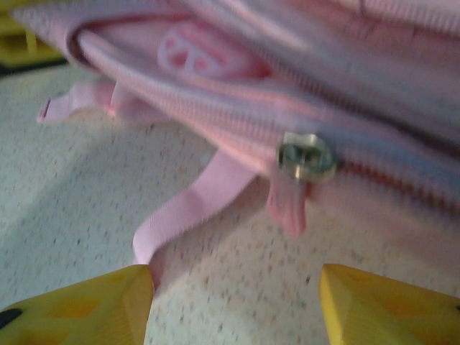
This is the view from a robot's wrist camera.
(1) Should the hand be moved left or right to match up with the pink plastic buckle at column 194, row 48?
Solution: left
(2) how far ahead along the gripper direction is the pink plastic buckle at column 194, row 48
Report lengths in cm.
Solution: 4.4
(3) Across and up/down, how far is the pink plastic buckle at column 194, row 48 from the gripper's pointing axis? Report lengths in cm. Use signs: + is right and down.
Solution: [-1.5, -6.8]
